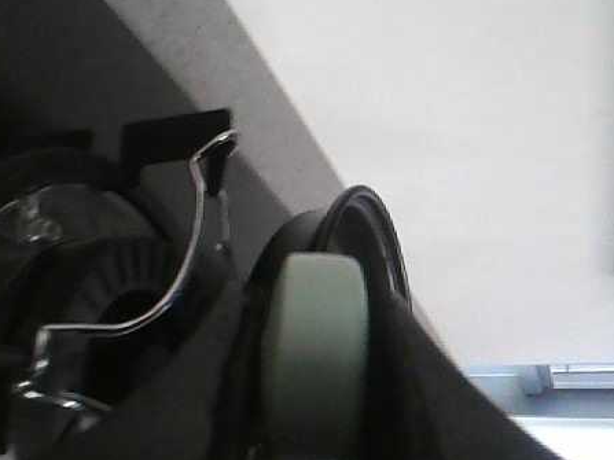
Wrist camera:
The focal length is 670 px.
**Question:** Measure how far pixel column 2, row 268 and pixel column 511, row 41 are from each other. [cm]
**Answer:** Just about 36.3 centimetres.

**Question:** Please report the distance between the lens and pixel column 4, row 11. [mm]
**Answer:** About 253 millimetres.

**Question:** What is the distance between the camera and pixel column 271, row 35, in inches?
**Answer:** I'd estimate 18.6 inches.

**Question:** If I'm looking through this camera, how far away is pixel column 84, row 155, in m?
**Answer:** The camera is 0.260 metres from pixel column 84, row 155.

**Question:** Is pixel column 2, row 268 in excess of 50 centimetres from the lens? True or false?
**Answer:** false

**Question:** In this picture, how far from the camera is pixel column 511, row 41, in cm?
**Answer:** It's about 45.4 centimetres away.

